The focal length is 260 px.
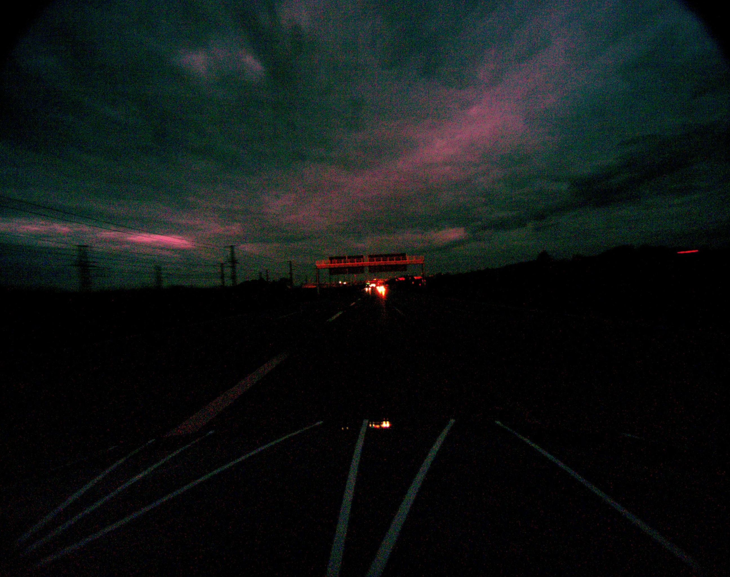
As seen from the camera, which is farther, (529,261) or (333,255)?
(529,261)

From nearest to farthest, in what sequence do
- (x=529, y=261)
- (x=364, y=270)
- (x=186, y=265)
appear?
(x=186, y=265), (x=364, y=270), (x=529, y=261)

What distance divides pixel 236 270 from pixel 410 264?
39.7 metres

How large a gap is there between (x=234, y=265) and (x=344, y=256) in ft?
80.8

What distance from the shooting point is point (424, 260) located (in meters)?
58.9

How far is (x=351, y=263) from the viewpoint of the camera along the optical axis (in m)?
59.2

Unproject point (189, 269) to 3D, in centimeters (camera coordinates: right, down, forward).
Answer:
(-3390, -423, 4927)

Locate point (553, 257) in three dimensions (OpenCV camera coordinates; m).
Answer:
(42.27, -7.74, 57.78)

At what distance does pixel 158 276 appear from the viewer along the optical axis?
53627 mm

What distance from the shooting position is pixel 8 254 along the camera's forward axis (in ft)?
75.1

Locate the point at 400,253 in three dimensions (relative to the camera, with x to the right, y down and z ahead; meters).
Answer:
(8.08, -8.89, 60.26)

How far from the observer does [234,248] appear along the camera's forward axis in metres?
57.8

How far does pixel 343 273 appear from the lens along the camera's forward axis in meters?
60.7

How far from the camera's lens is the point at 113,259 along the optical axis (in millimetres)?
30273

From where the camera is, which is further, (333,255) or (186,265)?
(333,255)

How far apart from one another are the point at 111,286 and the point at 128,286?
105 inches

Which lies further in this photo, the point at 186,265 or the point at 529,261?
the point at 529,261

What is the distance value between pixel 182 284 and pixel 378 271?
43.5 m

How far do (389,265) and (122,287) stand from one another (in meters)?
48.1

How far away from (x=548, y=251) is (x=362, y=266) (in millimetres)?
52649

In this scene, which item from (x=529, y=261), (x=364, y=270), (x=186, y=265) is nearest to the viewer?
(x=186, y=265)

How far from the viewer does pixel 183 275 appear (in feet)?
177

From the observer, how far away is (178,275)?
2120 inches
